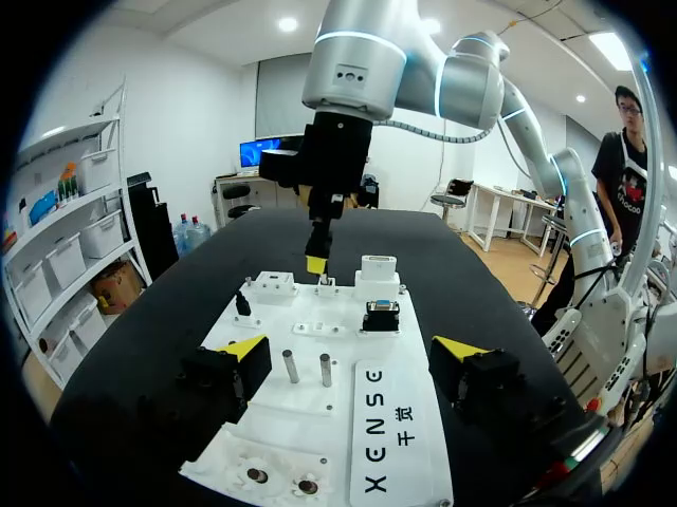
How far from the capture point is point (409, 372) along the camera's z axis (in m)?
0.19

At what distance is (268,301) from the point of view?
11.42 inches

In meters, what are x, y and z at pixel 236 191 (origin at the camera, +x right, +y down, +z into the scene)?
(-1.145, -0.677, 1.995)

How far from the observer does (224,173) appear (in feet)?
7.55

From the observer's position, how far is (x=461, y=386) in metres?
0.07

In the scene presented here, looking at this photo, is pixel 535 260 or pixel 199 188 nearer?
pixel 199 188

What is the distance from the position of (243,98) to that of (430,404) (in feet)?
11.31

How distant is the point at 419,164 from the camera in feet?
8.31

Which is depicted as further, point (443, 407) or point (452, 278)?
point (452, 278)

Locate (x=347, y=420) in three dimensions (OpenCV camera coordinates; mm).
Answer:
(-1, 134, 148)

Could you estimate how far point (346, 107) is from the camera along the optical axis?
0.17 meters

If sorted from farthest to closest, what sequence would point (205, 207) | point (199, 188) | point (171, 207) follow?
point (205, 207) > point (199, 188) > point (171, 207)

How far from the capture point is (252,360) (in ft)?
0.28

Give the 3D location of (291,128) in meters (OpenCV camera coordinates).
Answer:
(-0.789, -1.784, 2.618)

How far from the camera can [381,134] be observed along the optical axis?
8.004 feet

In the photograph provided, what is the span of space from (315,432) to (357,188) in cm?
22.1

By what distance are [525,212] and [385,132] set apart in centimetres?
241.5

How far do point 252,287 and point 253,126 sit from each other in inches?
128.61

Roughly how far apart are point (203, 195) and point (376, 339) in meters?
2.56

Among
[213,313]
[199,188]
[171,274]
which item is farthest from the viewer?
[199,188]

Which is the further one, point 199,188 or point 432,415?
point 199,188

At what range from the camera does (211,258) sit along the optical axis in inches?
16.36

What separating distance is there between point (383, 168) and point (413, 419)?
2804 millimetres
